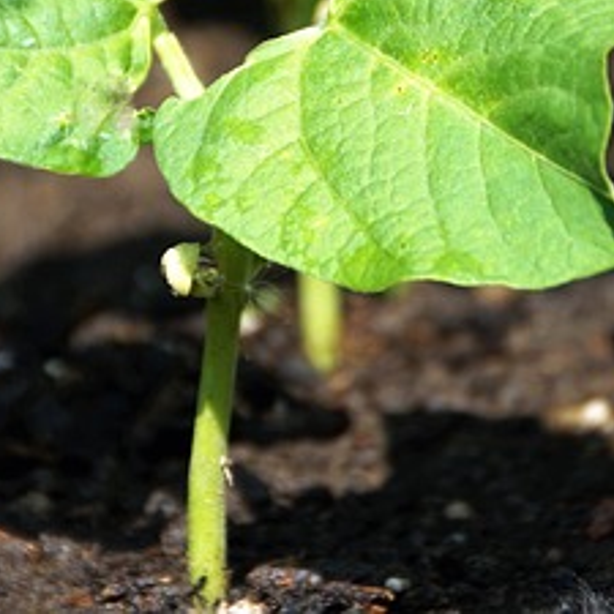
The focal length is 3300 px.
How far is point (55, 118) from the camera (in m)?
0.37
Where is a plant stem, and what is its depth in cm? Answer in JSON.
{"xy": [296, 17], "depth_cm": 45.7}
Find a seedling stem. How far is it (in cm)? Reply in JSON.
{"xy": [214, 375], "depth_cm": 38.5}
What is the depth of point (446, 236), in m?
0.35
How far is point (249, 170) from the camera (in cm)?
36.2
